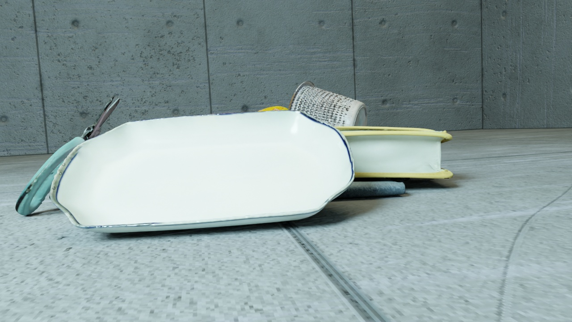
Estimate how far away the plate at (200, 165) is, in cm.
38.3
